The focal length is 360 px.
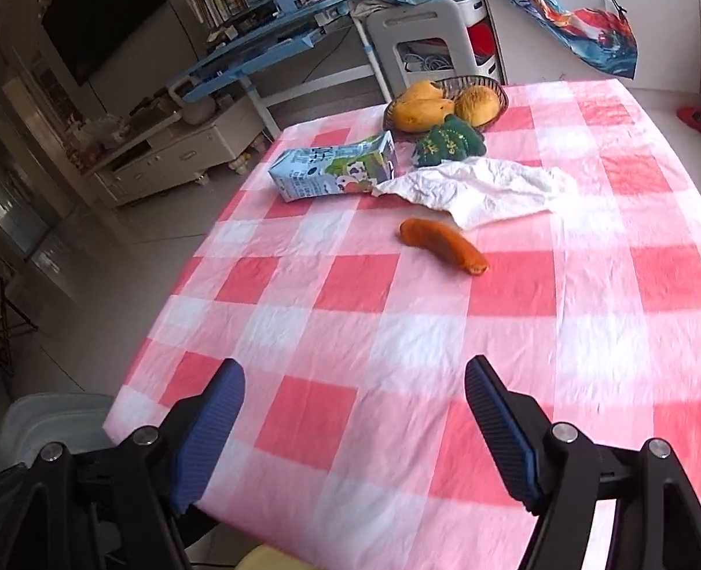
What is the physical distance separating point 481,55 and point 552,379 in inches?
44.97

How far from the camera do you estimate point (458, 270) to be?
23.6 centimetres

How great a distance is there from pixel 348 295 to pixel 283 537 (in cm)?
17.1

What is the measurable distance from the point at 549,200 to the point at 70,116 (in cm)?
337.1

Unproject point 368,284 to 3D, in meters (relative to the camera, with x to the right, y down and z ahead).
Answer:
(0.013, 0.000, 0.260)

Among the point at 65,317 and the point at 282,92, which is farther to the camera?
the point at 65,317

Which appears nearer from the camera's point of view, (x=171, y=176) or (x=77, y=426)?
(x=77, y=426)

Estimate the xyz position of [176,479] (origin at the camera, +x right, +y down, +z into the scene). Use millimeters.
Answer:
(-38, 43, 63)

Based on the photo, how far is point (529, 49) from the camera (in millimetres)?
860

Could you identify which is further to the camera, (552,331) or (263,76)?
(263,76)

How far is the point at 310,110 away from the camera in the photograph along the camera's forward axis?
62.37 inches

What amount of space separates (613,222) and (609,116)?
0.17 meters

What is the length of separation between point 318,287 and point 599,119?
1.075ft

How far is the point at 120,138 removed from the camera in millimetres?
1758

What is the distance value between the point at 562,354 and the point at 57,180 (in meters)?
4.76

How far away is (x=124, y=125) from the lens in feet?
5.85

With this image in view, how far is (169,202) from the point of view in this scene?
6.009 ft

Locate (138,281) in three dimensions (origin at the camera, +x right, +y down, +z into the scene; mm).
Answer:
(-960, -7, 1411)

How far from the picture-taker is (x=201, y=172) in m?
1.65

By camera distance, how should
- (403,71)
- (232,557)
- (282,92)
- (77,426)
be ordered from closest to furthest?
(77,426)
(232,557)
(403,71)
(282,92)

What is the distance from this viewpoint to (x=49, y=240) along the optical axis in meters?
3.14

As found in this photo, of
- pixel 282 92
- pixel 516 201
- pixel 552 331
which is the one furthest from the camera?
pixel 282 92

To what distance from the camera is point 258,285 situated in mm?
307
